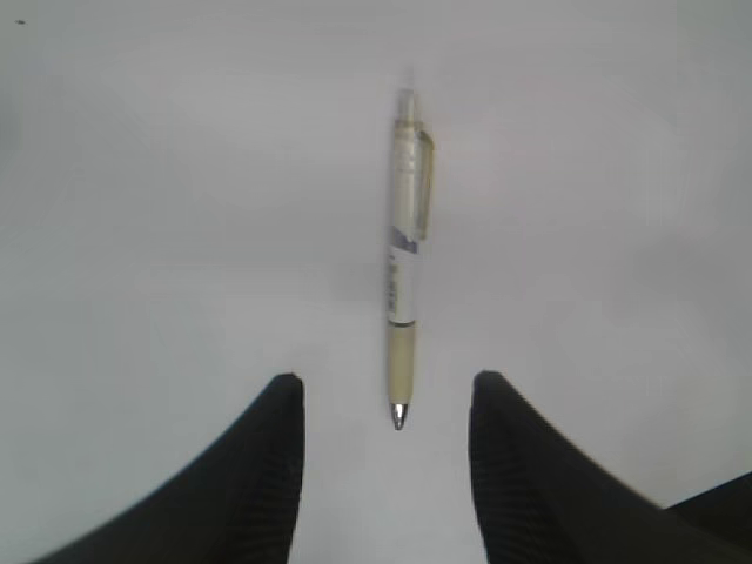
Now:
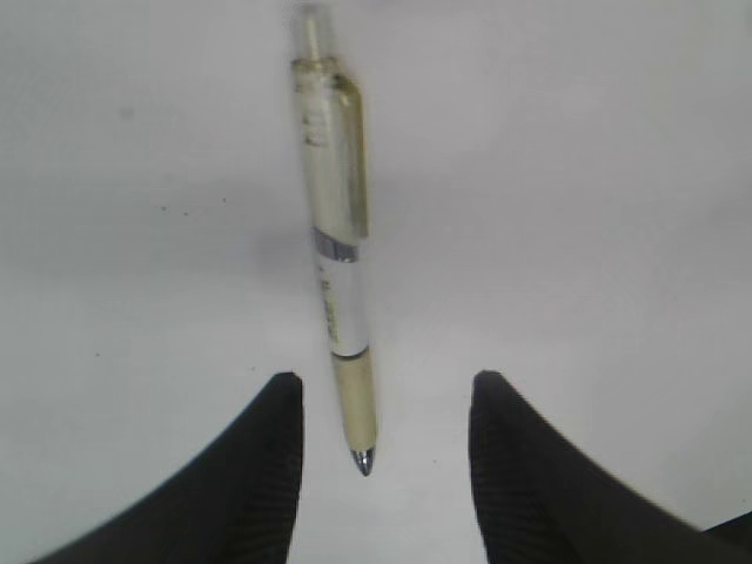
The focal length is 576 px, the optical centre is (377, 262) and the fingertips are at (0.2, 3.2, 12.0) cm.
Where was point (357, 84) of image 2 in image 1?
[432, 139]
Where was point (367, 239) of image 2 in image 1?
[425, 241]
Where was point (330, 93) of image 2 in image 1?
[418, 141]
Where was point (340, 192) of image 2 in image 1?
[414, 205]
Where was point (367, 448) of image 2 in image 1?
[404, 402]
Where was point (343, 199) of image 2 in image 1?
[415, 209]
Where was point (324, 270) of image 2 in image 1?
[394, 257]
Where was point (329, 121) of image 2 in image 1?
[415, 158]
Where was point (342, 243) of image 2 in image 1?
[409, 239]
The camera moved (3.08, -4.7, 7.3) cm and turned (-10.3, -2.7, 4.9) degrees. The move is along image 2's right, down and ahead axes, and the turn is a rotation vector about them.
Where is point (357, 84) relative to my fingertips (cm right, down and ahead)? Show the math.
Same point in image 1: (432, 139)
Lens distortion: small
With the camera's turn undone = (432, 139) rotated by (10.3, 2.7, -4.9) degrees = (448, 18)
Shift in x = 448 − 357 = 91 px
Pixels from centre = 448 − 377 = 71 px
Depth = (focal length × move right − pixels from centre × move ahead) ÷ shift = (576 × 3.08 − 71 × 7.3) ÷ 91 = (1774.08 − 518.3) ÷ 91 = 1255.78 ÷ 91 = 13.8 cm
Right of the camera = (x − centre x) × depth ÷ focal length = (357 − 377) × 13.8 ÷ 576 = -0.5 cm
Down from the camera = (y − centre y) × depth ÷ focal length = (84 − 262) × 13.8 ÷ 576 = -4.3 cm
From the fingertips = (right, down, depth) − fingertips = (-0.5, -4.3, 13.8) − (0.2, 3.2, 12.0) = (-0.7, -7.5, 1.8) cm
If I closed now, would that point be between the fingertips? no
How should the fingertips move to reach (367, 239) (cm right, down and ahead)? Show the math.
Same point in image 1: (425, 241)
Lens distortion: small
With the camera's turn undone = (425, 241) rotated by (10.3, 2.7, -4.9) degrees = (447, 130)
Shift in y = 130 − 239 = -109 px
Pixels from centre = 130 − 262 = -132 px
Depth = (focal length × move down − pixels from centre × move ahead) ÷ shift = (576 × (-4.7) − (-132) × 7.3) ÷ (-109) = (-2707.2 − (-963.6)) ÷ (-109) = -1743.6 ÷ (-109) = 16.0 cm
Right of the camera = (x − centre x) × depth ÷ focal length = (367 − 377) × 16.0 ÷ 576 = -0.3 cm
Down from the camera = (y − centre y) × depth ÷ focal length = (239 − 262) × 16.0 ÷ 576 = -0.6 cm
From the fingertips = (right, down, depth) − fingertips = (-0.3, -0.6, 16.0) − (0.2, 3.2, 12.0) = (-0.5, -3.8, 4.0) cm
If I closed now, would that point be between the fingertips? no
